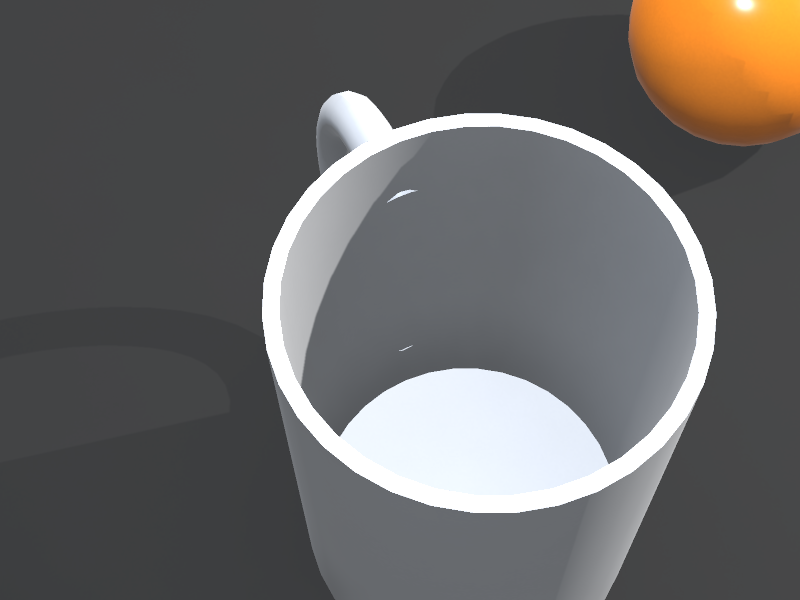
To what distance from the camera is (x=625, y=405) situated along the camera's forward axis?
294 mm

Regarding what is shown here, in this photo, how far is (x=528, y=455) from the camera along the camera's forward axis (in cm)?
32.5

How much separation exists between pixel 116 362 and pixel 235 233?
0.048 metres

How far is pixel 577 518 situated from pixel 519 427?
10.9cm

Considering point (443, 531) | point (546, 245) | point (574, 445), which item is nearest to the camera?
point (443, 531)

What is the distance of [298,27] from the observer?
15.54 inches

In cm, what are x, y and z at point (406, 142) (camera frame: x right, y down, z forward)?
(0.1, -2.9, 24.4)

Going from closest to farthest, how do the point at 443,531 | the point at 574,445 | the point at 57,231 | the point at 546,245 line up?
the point at 443,531 < the point at 546,245 < the point at 574,445 < the point at 57,231

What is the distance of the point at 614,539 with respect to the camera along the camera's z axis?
0.816ft

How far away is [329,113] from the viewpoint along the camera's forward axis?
27.2cm

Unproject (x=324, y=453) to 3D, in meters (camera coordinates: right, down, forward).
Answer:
(-0.012, 0.025, 0.217)

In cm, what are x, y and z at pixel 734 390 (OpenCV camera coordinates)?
(8.5, 2.3, 33.7)

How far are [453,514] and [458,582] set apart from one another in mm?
37

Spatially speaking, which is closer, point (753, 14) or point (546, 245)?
point (546, 245)

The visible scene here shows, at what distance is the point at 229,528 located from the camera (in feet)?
1.053

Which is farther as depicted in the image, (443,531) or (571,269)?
(571,269)

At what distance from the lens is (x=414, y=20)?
0.395m

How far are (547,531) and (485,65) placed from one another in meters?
0.198

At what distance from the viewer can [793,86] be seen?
1.087 feet

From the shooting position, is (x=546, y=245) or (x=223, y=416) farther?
(x=223, y=416)

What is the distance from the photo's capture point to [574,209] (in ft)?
0.851

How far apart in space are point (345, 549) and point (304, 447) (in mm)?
39

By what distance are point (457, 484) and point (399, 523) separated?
0.099m
